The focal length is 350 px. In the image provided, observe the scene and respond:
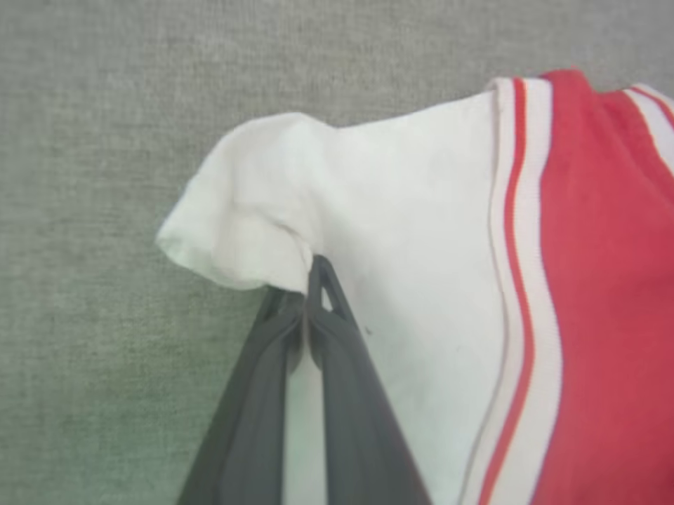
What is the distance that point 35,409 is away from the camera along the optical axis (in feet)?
0.323

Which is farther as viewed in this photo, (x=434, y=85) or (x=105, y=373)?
(x=434, y=85)

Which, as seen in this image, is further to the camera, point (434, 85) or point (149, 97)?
point (434, 85)

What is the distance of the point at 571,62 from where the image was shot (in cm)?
15.1

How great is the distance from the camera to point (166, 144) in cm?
10.8

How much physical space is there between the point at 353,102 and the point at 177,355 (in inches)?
4.18

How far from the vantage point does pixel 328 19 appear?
12.4 centimetres

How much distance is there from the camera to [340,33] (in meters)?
0.125

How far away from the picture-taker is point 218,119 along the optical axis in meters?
0.112

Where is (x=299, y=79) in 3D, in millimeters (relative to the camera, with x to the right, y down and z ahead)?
(-13, -62, 120)

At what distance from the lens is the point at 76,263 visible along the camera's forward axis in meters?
0.101

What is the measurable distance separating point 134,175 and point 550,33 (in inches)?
7.14

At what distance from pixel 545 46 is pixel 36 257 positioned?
211mm

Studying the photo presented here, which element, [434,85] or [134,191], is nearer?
[134,191]

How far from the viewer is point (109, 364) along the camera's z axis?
0.103 meters

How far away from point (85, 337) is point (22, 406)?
0.092ft

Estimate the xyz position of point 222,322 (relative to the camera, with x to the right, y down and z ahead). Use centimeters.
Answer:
(-3.7, 2.3, 11.1)

